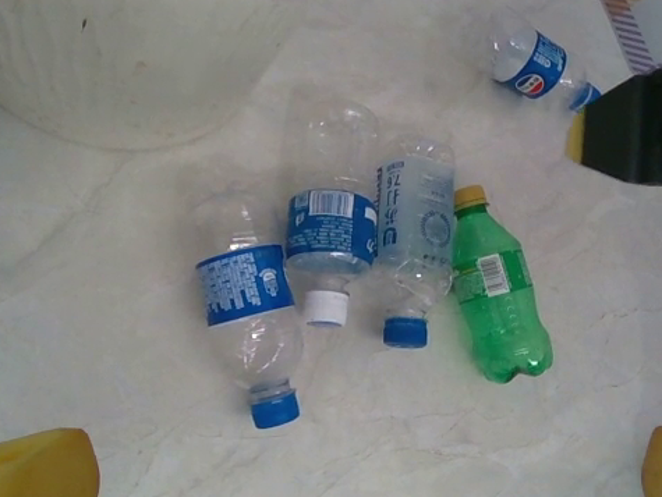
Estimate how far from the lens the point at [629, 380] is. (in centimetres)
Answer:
I'd say 52.1 centimetres.
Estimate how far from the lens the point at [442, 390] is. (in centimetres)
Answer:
I'd say 43.8 centimetres.
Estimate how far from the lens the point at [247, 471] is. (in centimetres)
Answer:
I'd say 36.6 centimetres.
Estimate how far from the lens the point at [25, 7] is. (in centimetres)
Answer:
I'd say 24.0 centimetres.
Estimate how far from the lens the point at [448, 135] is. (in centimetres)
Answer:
I'd say 50.9 centimetres.
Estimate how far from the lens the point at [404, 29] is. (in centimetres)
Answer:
I'd say 52.1 centimetres.
